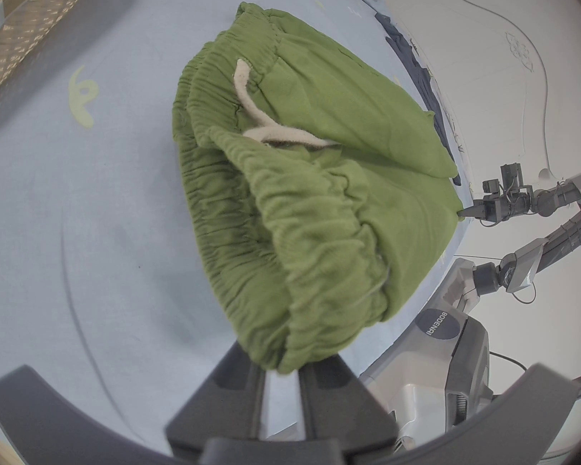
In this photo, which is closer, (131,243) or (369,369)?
(131,243)

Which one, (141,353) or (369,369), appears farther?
(369,369)

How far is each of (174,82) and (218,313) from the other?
148 mm

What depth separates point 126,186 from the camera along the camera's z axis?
0.241ft

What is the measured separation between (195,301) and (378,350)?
0.198 metres

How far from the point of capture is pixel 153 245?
81 mm

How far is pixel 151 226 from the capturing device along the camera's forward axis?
0.081 meters

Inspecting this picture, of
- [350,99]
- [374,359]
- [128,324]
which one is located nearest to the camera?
[128,324]

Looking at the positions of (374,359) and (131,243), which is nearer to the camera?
(131,243)

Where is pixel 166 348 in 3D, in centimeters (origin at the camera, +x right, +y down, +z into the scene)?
(-6.6, 6.4, 7.8)

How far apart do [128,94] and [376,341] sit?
0.976ft

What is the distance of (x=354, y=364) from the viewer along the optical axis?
0.156 m

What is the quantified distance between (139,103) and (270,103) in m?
0.081

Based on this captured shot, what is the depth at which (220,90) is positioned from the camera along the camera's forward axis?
0.078 meters

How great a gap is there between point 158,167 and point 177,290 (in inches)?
2.66

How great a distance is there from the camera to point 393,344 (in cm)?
21.6

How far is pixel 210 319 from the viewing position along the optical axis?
93 millimetres

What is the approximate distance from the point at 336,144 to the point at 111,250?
14.6 cm

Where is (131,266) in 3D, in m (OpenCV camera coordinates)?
(-0.080, 0.018, 0.074)

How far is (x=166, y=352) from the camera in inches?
3.06

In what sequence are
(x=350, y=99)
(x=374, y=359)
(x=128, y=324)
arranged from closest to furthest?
(x=128, y=324) < (x=350, y=99) < (x=374, y=359)

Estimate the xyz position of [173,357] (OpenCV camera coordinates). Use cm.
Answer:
(-6.4, 7.0, 7.9)

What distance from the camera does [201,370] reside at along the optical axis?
8.7 centimetres
